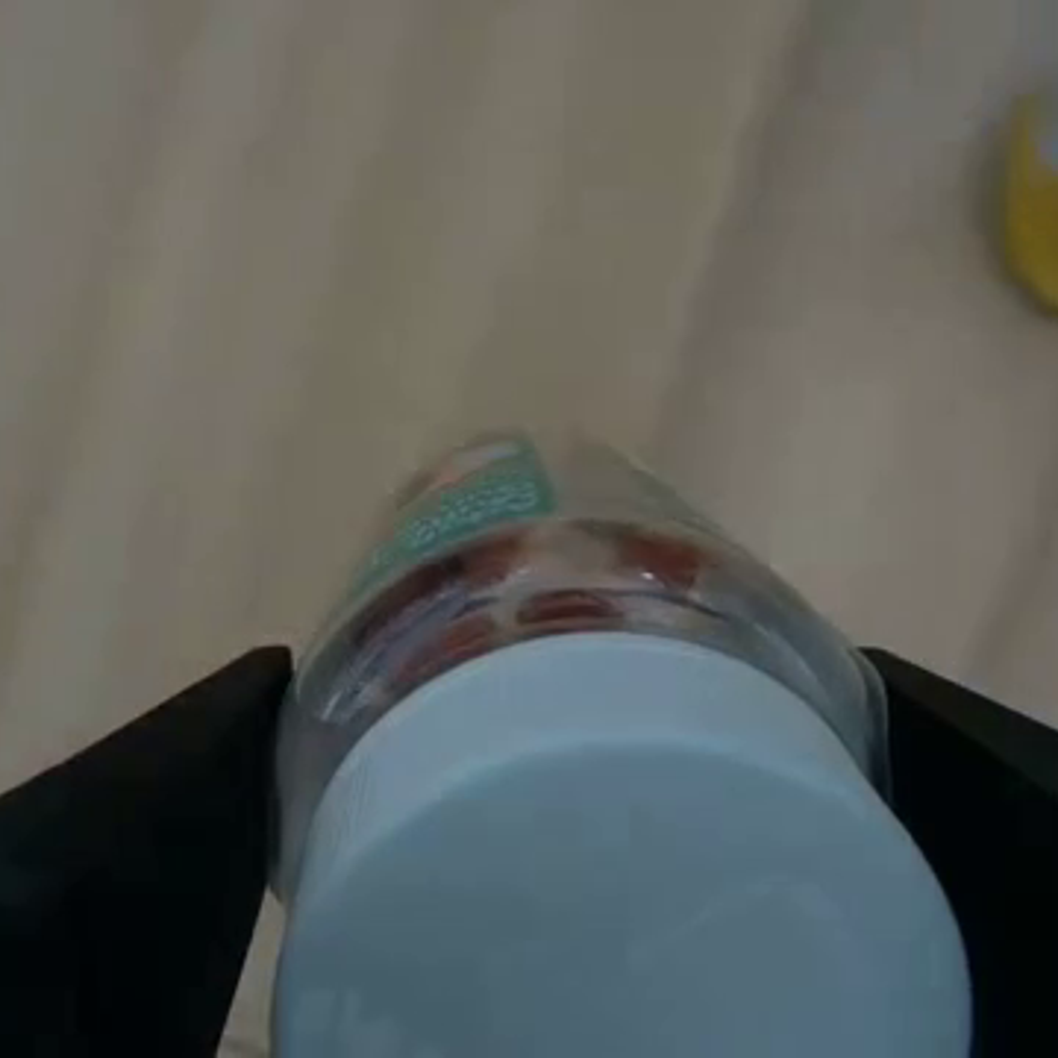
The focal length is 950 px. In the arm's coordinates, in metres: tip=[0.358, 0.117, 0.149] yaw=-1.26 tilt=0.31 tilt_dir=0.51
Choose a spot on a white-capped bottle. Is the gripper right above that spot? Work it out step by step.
White-capped bottle: pixel (606, 768)
Going straight down, the gripper lands at: (582, 703)
Gap right in the picture ≈ 0.000 m
Gap up in the picture ≈ 0.006 m (measured in the arm's xy plane; from this camera angle, the point appears below the landing spot)
Picture right, in the arm's axes = (cos(yaw), sin(yaw)) = (cos(-1.26), sin(-1.26)) = (0.306, -0.952)
Picture up, in the arm's axes = (-sin(yaw), cos(yaw)) = (0.952, 0.306)
Move = gap right × picture right + gap up × picture up = 0.000 × (0.306, -0.952) + 0.006 × (0.952, 0.306) = (0.006, 0.002) m
New position = tip + move = (0.358, 0.117) + (0.006, 0.002) = (0.364, 0.119) m
Distance to move = √(0.006² + 0.002²) = 0.006 m
Lined up (within 0.02 m)? 0.006 < 0.02, so yes
